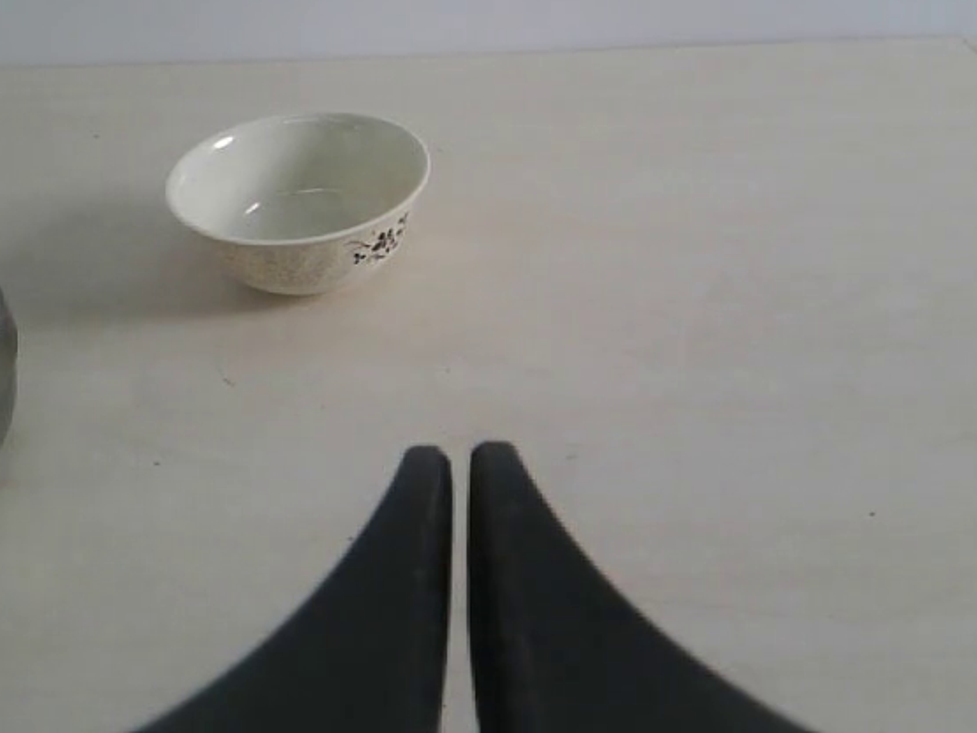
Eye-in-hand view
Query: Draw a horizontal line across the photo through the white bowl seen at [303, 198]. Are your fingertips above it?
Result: no
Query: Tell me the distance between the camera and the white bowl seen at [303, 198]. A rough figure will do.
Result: roughly 474 mm
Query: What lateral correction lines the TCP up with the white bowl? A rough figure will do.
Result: left by 83 mm
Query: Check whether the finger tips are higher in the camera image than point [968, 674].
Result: yes
